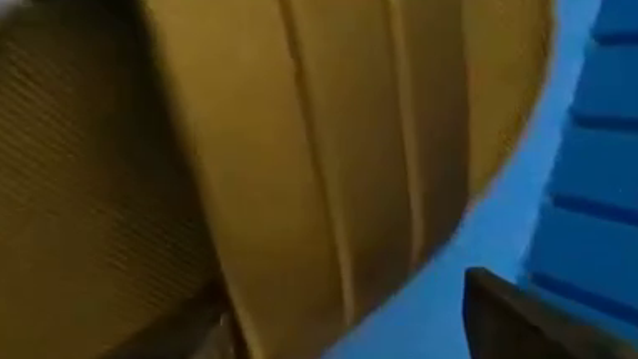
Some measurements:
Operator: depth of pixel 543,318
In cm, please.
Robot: 8.2 cm
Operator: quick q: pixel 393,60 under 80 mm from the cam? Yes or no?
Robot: No
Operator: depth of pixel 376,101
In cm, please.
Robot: 10.2 cm
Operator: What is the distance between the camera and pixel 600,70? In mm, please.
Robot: 211 mm
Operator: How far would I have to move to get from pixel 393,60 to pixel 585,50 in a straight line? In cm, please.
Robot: 14.6 cm
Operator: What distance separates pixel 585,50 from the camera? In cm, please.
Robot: 21.5 cm
